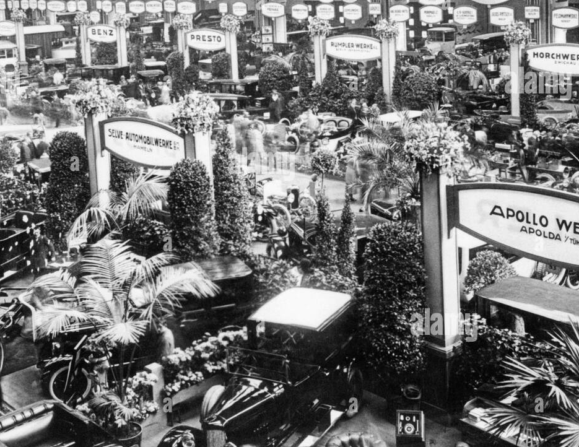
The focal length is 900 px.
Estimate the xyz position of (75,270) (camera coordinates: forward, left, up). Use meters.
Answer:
(9.93, 2.36, -0.52)

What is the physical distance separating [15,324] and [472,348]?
4.76 meters

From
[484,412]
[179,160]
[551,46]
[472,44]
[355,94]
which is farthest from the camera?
[472,44]

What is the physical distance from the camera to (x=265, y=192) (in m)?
11.9

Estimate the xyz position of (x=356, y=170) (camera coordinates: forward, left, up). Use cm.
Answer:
(1217, -90, 71)

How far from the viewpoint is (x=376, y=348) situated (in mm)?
8010

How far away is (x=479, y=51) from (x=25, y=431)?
17309 millimetres

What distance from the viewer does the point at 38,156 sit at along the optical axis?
14.1 meters

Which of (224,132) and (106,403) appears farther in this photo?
(224,132)

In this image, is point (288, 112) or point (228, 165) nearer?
point (228, 165)

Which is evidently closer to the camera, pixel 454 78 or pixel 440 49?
pixel 454 78

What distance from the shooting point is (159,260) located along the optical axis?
380 inches

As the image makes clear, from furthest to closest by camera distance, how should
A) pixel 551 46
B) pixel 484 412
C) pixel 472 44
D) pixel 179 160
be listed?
1. pixel 472 44
2. pixel 551 46
3. pixel 179 160
4. pixel 484 412

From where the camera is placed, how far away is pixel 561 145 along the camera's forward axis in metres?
12.9

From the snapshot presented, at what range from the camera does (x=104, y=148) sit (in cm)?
1131

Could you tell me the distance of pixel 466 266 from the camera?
8.76 m

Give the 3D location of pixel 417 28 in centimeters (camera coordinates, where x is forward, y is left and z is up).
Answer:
(2581, -366, 559)

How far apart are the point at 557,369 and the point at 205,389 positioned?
3.13m

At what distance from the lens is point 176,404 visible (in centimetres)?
834

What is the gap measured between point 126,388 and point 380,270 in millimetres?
2613

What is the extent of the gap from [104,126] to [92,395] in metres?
3.99

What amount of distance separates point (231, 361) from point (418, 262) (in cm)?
203

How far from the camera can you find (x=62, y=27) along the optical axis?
2220 centimetres
